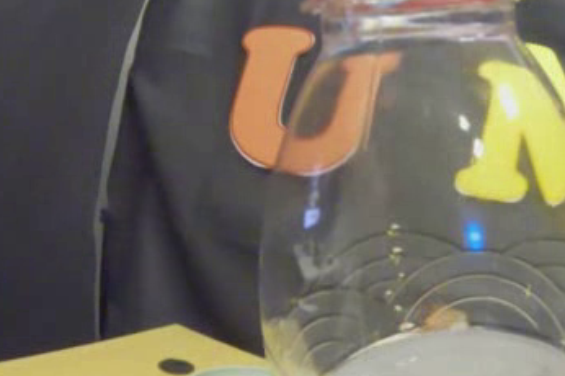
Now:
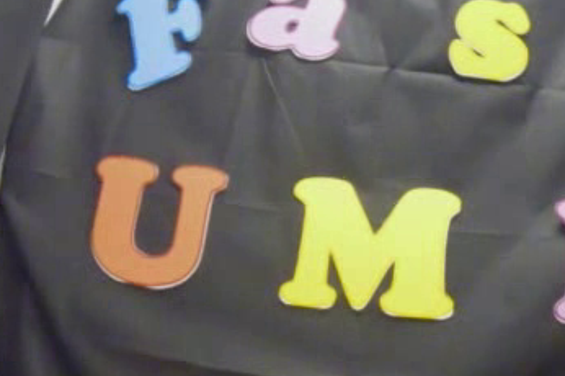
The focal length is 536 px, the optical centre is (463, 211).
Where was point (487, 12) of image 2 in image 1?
out of view
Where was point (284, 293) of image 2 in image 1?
[462, 182]
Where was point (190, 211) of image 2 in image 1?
[352, 85]
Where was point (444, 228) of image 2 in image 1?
out of view
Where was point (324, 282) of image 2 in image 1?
[513, 169]
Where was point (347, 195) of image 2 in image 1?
[546, 66]
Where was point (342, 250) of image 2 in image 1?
[536, 133]
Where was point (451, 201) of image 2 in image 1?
out of view
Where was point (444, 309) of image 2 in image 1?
out of view
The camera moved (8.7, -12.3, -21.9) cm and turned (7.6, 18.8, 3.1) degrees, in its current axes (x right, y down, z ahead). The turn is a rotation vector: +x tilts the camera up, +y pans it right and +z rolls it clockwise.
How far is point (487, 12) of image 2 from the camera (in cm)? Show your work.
Same point in image 1: out of view, so can't triangulate
Depth by eye ~ 125.2 cm
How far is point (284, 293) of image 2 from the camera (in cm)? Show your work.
Same point in image 1: (462, 182)
Lens distortion: too large to triangulate
Depth by eye ~ 101.0 cm
